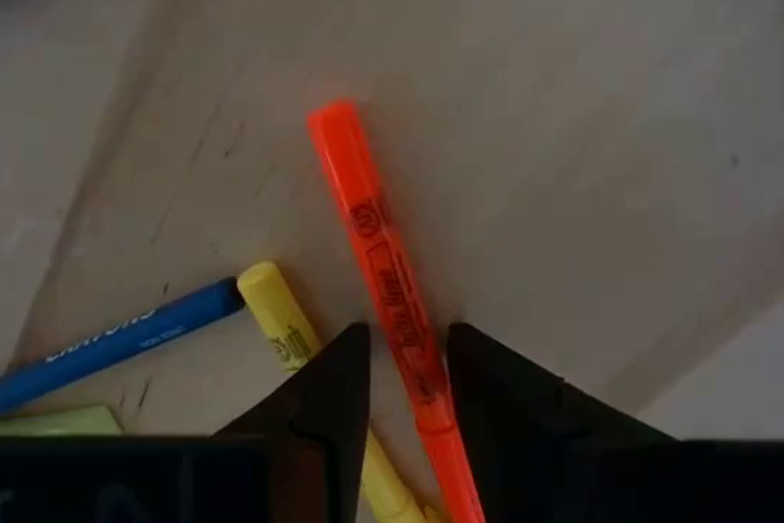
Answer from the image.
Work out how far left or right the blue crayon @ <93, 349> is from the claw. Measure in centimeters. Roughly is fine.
It's 7 cm left.
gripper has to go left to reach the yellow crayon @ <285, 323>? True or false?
True.
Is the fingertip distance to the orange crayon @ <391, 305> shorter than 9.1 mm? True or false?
False.
